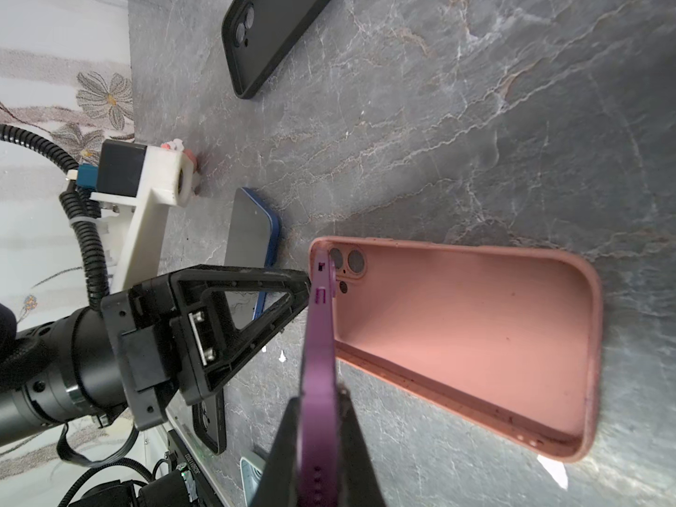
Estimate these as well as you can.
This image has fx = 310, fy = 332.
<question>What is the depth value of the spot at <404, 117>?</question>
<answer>6.6 inches</answer>
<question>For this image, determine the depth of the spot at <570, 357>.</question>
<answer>5.0 inches</answer>
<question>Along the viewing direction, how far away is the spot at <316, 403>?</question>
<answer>2.8 inches</answer>
